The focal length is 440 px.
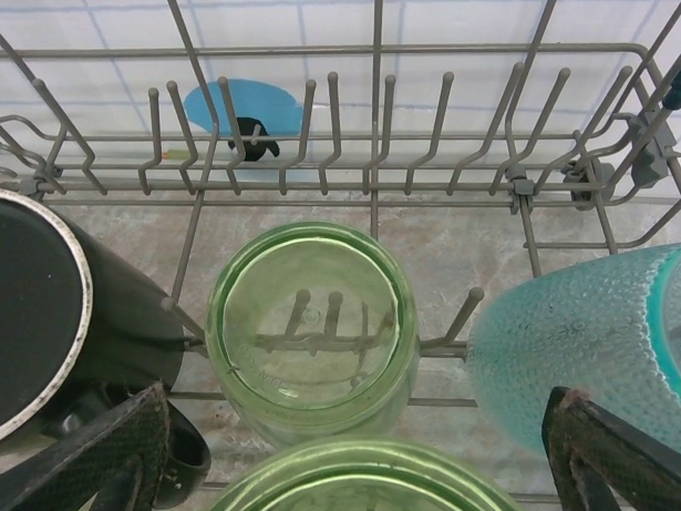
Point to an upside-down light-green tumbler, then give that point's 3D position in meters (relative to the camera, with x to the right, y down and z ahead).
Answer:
(310, 326), at (-0.009, 0.021, 0.128)

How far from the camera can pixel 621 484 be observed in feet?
0.221

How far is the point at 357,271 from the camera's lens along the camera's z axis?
0.133 metres

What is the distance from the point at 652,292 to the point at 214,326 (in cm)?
12.0

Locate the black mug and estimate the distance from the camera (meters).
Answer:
(42, 309), 0.126 meters

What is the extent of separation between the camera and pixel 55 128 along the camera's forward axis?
0.331 metres

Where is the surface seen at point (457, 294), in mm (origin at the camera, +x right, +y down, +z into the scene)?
(73, 24, 269)

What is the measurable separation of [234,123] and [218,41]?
5.5cm

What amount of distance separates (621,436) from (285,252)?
97 mm

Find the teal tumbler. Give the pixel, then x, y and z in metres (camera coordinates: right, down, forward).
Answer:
[585, 343], at (0.071, 0.025, 0.124)

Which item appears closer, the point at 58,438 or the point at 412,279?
the point at 58,438

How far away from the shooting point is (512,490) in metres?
0.211

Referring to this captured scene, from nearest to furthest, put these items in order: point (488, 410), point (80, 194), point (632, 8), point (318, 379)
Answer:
1. point (318, 379)
2. point (488, 410)
3. point (632, 8)
4. point (80, 194)

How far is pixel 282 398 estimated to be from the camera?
11.9 centimetres

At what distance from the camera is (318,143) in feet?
1.069

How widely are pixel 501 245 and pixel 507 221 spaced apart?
0.77 inches

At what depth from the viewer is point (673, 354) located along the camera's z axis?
0.104 m

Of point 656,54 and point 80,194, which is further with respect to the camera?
point 80,194

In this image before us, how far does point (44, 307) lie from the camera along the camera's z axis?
0.414ft

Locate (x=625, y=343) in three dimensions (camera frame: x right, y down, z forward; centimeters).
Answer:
(7.5, 2.3, 11.2)
